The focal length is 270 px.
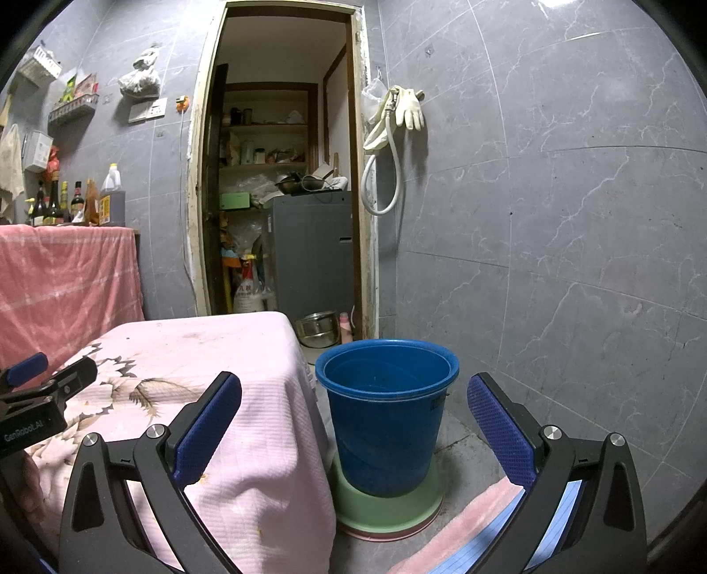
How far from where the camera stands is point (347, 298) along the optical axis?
1555mm

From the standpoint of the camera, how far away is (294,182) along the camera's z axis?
4.824ft

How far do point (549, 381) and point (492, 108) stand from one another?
733mm

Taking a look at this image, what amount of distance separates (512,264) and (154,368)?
0.785 meters

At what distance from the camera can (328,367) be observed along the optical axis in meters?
0.522

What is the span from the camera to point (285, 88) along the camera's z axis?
184.8cm

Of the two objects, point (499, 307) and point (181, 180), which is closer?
point (499, 307)

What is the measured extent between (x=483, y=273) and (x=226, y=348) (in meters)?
0.676

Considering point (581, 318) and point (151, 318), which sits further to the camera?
point (151, 318)

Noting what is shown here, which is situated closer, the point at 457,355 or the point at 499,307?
the point at 499,307

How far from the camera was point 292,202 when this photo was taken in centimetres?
133.2

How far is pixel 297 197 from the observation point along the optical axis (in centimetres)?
133.6

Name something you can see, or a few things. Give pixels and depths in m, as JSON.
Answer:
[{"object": "open doorway", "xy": [283, 198], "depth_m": 1.308}, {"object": "grey cabinet", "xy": [314, 251], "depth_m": 1.432}, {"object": "green basin", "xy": [389, 508], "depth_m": 0.438}, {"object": "steel pot", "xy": [316, 329], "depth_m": 1.272}, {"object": "table", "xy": [212, 349], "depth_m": 0.392}, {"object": "blue bucket", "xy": [387, 411], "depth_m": 0.377}]

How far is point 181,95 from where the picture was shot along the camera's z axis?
698mm

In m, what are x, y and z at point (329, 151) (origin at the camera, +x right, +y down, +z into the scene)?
(-0.170, -1.135, 1.942)

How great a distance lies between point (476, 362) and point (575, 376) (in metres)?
0.353

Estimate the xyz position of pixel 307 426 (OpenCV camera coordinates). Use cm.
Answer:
(-5.8, 17.7, 33.1)

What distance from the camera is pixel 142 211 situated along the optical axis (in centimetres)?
75.8
